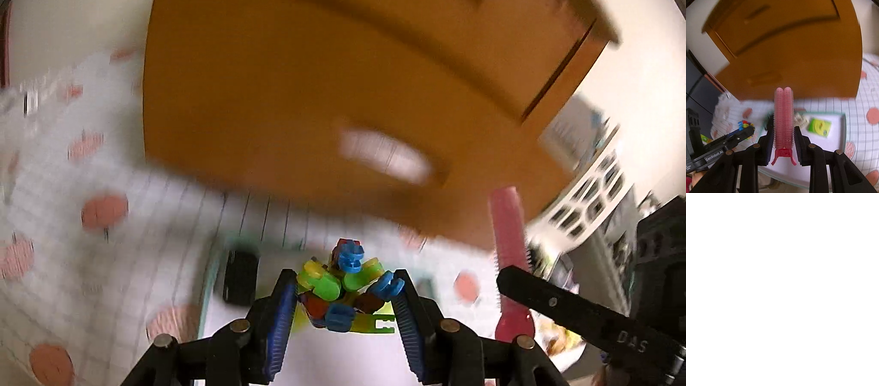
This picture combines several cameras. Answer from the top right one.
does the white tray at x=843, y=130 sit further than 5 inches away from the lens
Yes
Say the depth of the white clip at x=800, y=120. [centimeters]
It's roughly 26.3 centimeters from the lens.
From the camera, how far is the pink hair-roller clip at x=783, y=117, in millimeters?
111 millimeters from the camera.
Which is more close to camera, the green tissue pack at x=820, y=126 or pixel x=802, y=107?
Closer: the green tissue pack at x=820, y=126
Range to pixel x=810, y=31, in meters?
It's about 0.091 meters away.
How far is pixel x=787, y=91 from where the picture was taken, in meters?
About 0.122 meters.
